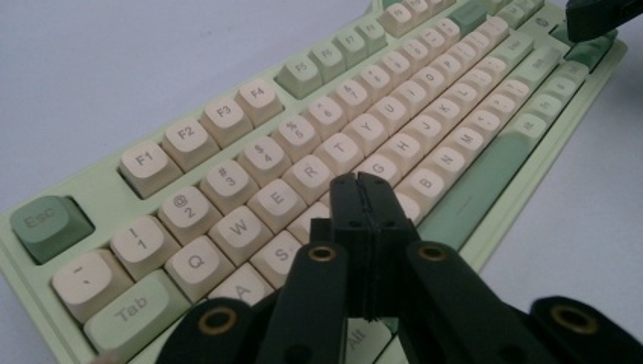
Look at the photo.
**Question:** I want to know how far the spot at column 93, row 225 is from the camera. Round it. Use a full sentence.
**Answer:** The spot at column 93, row 225 appears at a camera distance of 12 cm.

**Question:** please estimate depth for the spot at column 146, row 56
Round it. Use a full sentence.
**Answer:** The spot at column 146, row 56 lies at roughly 22 cm from the camera.

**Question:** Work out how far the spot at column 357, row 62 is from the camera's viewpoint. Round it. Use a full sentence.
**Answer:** In this image, the depth of the spot at column 357, row 62 is roughly 19 cm.

